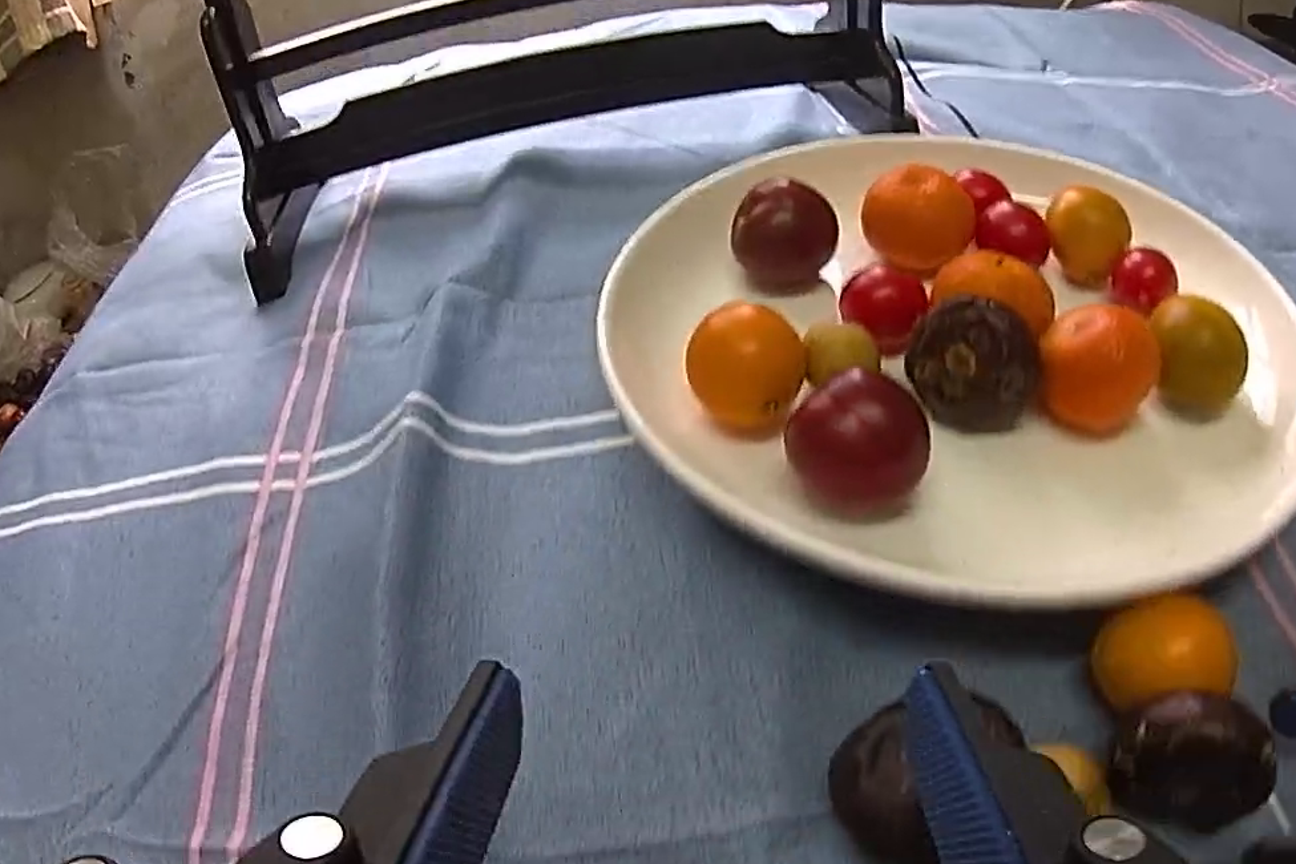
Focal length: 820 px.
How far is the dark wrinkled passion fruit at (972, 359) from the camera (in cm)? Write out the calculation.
Physical size: about 4.1 cm
Opposite edges: (972, 297), (972, 431)
Size in the image = 431 - 297 = 134 px
Distance from the camera = focal length * physical size / size in the image = 820 * 4.1 / 134 = 25.1 cm
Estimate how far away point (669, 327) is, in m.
0.283
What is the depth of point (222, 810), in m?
0.179
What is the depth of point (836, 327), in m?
0.256
